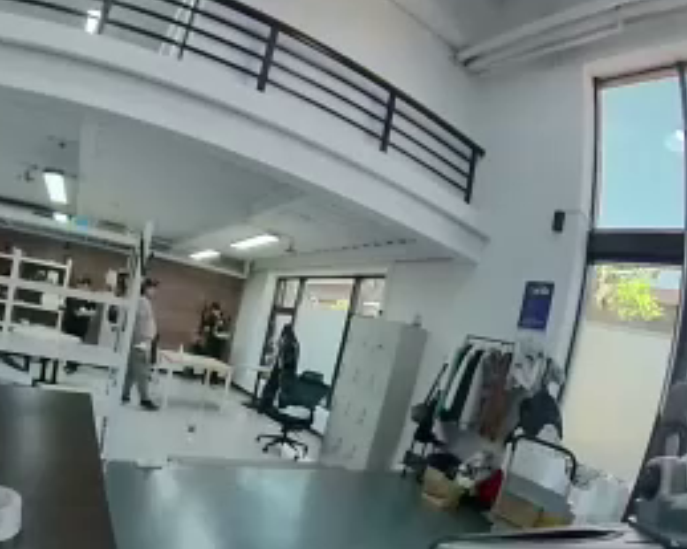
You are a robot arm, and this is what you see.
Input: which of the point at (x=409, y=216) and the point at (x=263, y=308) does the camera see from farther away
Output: The point at (x=263, y=308).
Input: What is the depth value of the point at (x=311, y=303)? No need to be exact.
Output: 6.6 m.
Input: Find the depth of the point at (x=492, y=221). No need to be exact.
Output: 5.0 m.
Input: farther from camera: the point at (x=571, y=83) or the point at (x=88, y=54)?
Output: The point at (x=571, y=83).
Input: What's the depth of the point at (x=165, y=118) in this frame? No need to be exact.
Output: 2.8 m.
